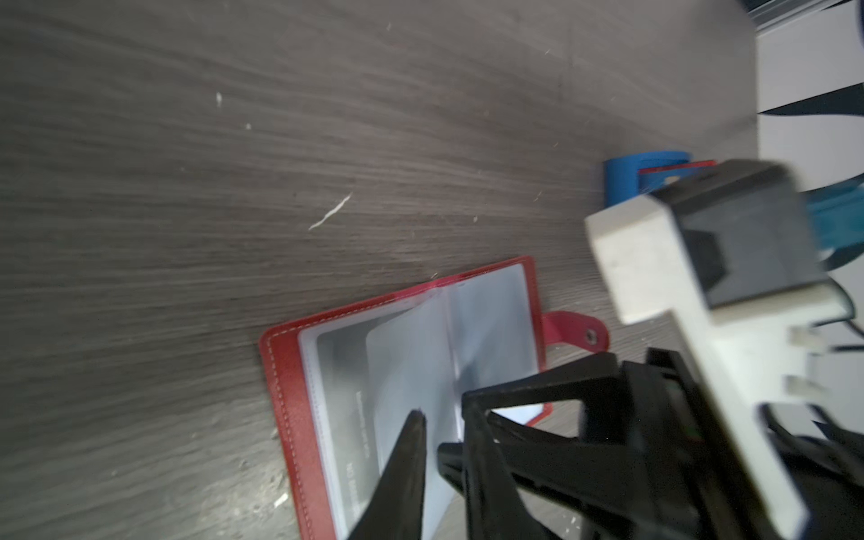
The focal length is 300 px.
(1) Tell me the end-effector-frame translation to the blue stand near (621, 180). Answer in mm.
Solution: Move 148 mm to the right, 35 mm up and 179 mm forward.
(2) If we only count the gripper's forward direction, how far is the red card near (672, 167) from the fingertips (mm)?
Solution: Looks like 174 mm.
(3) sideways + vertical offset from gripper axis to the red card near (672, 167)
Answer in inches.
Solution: In gripper coordinates, pointing the fingers straight at the red card near (672, 167) calls for a shift of 7.1 in to the right and 1.8 in up.
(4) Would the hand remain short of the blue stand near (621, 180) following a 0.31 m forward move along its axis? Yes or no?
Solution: No.
